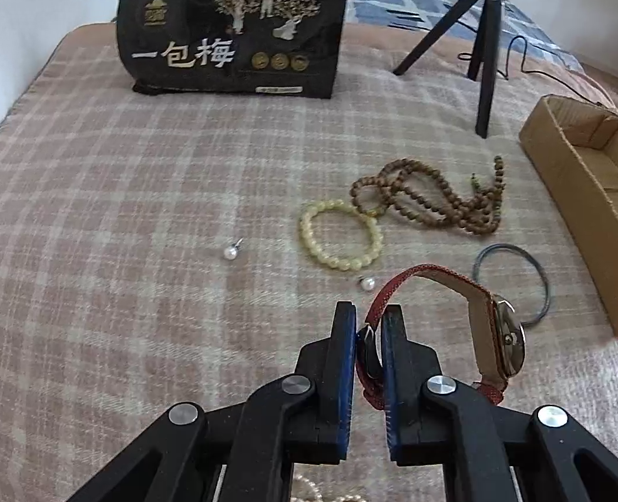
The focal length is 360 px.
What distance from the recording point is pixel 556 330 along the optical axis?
0.223 metres

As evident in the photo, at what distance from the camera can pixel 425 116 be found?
0.353 metres

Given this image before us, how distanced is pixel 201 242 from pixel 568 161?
0.314m

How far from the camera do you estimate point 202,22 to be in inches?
11.40

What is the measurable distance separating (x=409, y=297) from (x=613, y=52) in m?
2.275

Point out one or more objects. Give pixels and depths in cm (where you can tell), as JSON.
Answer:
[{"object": "yellow bead bracelet", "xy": [341, 233]}, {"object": "dark bangle", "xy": [510, 274]}, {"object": "wristwatch", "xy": [503, 337], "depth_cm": 10.9}, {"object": "brown bead necklace", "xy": [435, 198]}, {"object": "blanket", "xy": [70, 263], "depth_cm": 23.1}]

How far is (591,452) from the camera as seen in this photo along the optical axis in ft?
0.149

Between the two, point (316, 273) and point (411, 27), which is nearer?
point (316, 273)

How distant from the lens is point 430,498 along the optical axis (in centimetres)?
16.7

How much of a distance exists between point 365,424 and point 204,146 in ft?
0.833

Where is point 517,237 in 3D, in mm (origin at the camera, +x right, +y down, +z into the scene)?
(174, -9, 269)

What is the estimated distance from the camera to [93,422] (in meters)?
0.178

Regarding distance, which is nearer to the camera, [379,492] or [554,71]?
[379,492]

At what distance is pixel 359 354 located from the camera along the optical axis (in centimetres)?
11.6

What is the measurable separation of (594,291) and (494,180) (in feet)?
0.470

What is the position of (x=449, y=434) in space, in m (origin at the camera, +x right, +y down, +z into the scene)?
(0.027, 0.039, 0.064)

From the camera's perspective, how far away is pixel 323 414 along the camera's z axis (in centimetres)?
7.3

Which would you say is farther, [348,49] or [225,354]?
[348,49]
